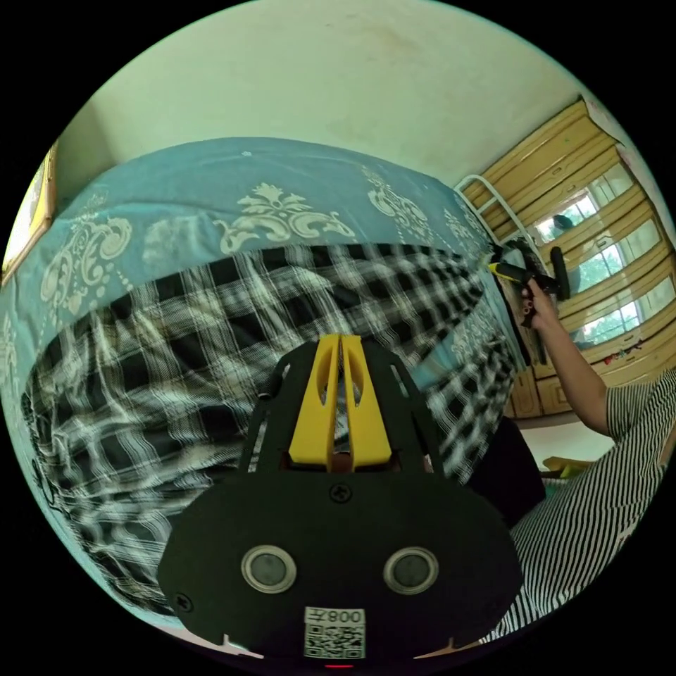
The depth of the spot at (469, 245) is 556 millimeters.
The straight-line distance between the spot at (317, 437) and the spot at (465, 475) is 343 millimeters.
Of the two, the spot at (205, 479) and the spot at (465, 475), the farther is the spot at (465, 475).
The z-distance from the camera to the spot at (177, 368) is 157 millimeters.
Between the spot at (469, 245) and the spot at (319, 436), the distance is 771 millimeters.
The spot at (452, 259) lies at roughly 430 millimeters from the camera.
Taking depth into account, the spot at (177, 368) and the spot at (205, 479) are 114 millimeters apart.
